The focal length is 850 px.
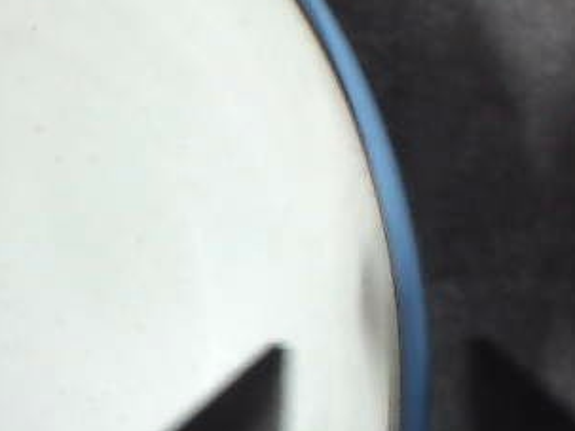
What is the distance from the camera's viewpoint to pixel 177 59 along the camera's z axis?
149mm

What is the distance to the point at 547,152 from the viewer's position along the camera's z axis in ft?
0.440

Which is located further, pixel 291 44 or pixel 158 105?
pixel 158 105

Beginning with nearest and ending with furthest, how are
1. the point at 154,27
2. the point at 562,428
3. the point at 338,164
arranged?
the point at 562,428 → the point at 338,164 → the point at 154,27

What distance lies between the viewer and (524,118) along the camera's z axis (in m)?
0.136

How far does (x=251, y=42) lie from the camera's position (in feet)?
0.441

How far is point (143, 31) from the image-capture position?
0.153 meters

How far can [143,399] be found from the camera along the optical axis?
160 mm

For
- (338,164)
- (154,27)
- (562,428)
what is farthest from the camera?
(154,27)

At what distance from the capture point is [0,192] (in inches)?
6.96

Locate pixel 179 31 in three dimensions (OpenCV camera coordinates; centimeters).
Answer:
(-1.8, -3.1, 14.7)

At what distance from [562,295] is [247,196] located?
5.4 cm

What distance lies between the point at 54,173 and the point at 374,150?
0.256 feet

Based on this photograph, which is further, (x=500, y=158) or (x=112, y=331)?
(x=112, y=331)

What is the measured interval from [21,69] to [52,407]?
0.214ft

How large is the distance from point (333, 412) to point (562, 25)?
72mm

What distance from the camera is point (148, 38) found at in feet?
0.501

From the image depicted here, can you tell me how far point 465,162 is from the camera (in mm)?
141

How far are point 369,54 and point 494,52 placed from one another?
2.3 centimetres

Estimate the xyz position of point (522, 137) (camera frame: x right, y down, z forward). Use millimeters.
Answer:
(38, -13, 136)

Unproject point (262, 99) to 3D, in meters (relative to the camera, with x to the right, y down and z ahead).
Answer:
(-0.004, -0.019, 0.137)

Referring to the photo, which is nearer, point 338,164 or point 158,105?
point 338,164
